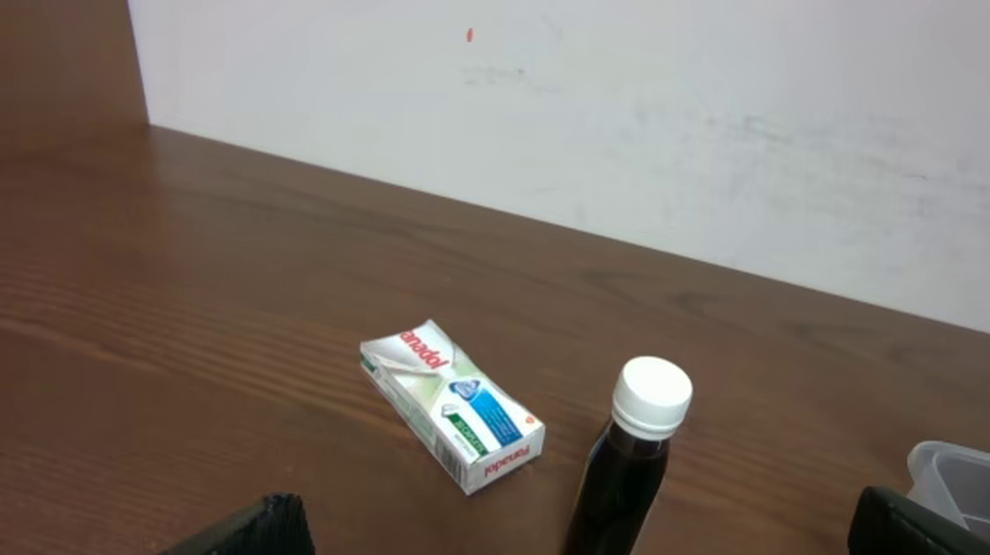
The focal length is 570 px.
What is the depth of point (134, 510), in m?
0.255
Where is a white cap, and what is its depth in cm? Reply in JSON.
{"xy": [655, 385], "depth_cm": 22.2}
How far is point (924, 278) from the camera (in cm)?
58.0
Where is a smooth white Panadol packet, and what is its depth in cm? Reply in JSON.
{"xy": [479, 431], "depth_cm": 29.5}
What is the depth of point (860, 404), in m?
0.442
